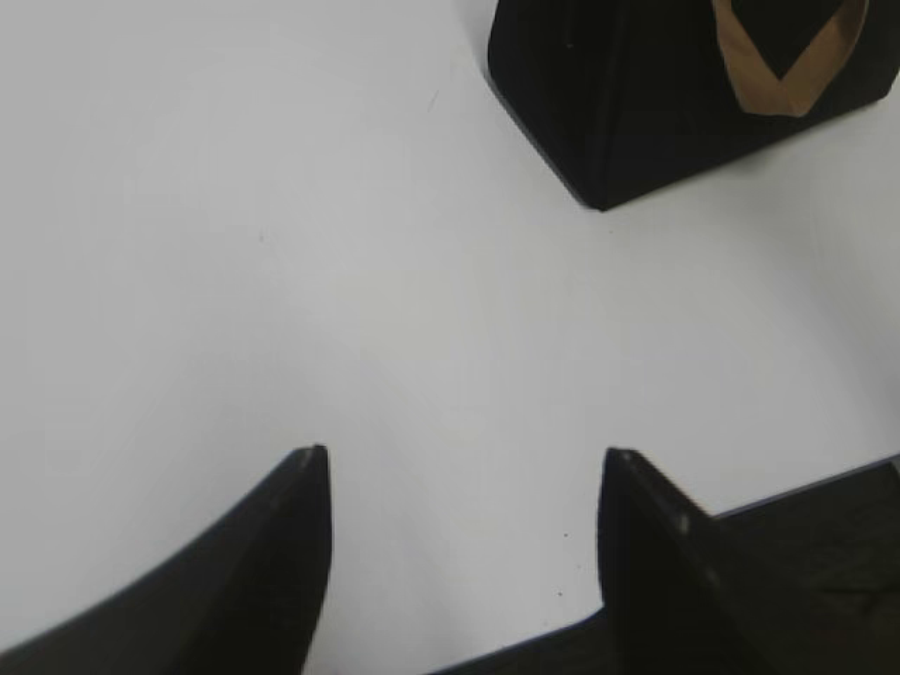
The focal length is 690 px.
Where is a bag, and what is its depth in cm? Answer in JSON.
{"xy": [639, 94], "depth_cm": 37.1}
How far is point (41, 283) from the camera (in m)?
0.409
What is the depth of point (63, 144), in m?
0.469
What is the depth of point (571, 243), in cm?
41.8
